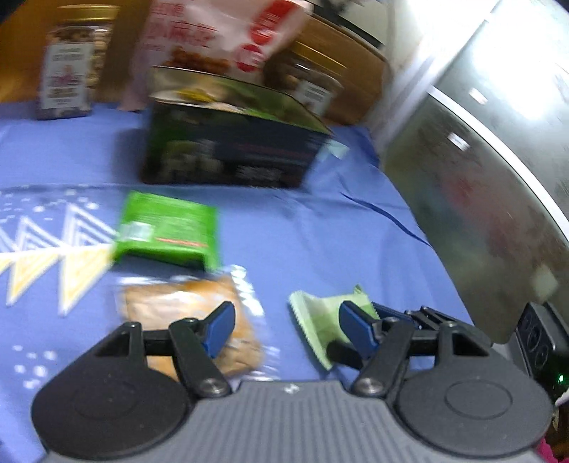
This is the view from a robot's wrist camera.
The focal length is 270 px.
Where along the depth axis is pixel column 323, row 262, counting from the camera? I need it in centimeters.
26.3 centimeters
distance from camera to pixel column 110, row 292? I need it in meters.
0.143 meters
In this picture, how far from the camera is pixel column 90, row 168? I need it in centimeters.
19.4 centimeters
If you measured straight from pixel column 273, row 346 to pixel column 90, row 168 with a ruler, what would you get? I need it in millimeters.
234 millimeters
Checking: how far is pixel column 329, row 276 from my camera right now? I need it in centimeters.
25.4 centimeters
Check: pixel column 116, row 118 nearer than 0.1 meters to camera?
Nope
